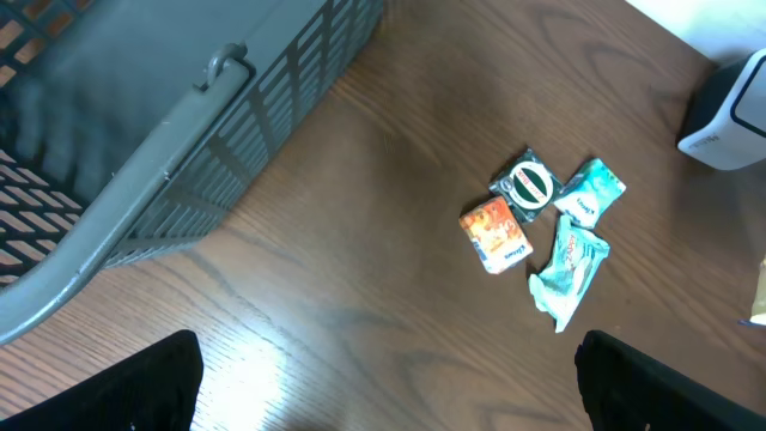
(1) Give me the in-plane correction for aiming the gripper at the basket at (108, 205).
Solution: It needs 10.3 centimetres to the left and 1.2 centimetres up.
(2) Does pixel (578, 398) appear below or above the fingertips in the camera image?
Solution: In the camera image, pixel (578, 398) is below the fingertips.
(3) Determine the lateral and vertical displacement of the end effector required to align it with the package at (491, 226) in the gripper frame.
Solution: To center the package at (491, 226) on the tool axis, the gripper moves 11.7 centimetres to the right and 12.8 centimetres down.
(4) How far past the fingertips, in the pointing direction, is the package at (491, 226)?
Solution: Approximately 31.1 centimetres.
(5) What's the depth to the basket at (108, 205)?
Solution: It's about 14.4 centimetres away.
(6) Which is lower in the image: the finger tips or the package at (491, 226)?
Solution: The finger tips are lower in the image.
